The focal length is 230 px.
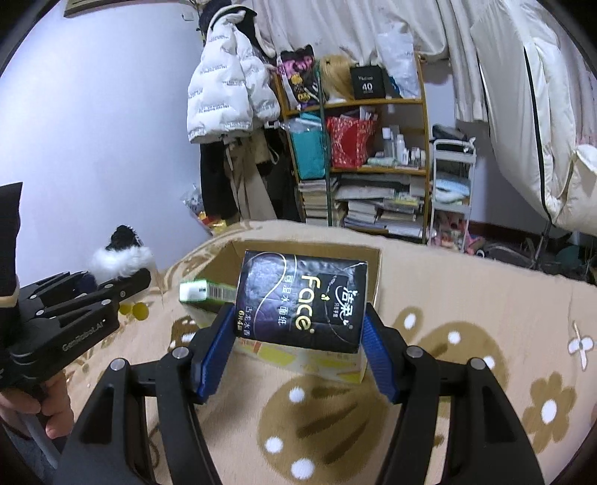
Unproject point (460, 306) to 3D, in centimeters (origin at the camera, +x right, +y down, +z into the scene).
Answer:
(26.4, 9.6, 29.6)

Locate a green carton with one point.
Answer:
(205,293)

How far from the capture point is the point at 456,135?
0.714m

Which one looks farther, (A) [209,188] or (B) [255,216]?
(B) [255,216]

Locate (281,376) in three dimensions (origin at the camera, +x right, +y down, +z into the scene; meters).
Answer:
(-0.022, 0.175, 0.277)

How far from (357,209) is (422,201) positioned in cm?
33.8

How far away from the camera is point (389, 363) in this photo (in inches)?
2.67

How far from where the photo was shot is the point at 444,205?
33.59 inches

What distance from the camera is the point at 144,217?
42.96 inches

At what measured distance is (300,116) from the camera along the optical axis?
3.309ft

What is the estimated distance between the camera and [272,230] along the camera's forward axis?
646 mm

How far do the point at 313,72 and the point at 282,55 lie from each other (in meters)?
0.177

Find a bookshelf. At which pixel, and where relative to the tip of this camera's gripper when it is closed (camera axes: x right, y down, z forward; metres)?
[373, 156], offset (0.387, -0.504, 0.938)

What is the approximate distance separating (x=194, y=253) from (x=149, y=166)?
2.718ft

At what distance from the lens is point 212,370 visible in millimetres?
71

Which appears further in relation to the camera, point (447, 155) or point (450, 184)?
point (450, 184)

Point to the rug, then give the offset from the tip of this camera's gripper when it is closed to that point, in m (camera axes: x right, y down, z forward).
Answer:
(466, 298), offset (0.284, 0.049, 0.176)

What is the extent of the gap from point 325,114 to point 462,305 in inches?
39.07

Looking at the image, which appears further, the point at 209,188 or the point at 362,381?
the point at 209,188

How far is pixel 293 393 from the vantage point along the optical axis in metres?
0.254
